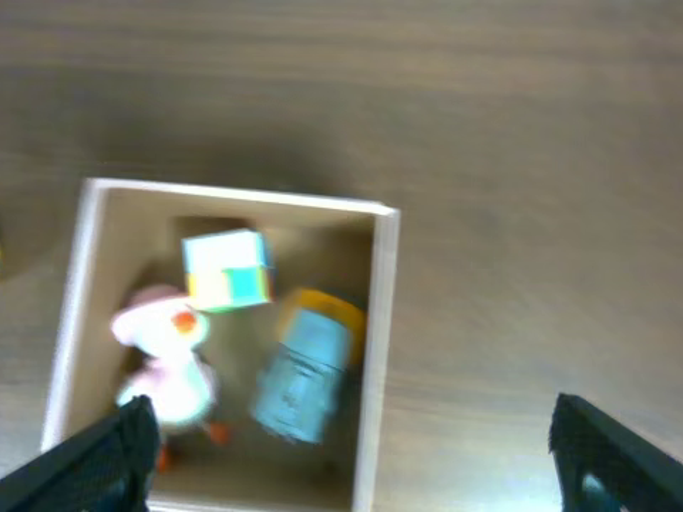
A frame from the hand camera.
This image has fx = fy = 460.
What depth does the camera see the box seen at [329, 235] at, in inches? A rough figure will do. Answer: 15 inches
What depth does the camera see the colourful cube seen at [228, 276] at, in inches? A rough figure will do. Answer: 13 inches
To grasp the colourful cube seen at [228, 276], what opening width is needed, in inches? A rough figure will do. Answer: 2 inches
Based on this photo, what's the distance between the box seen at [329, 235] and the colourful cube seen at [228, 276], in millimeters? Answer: 94 millimeters
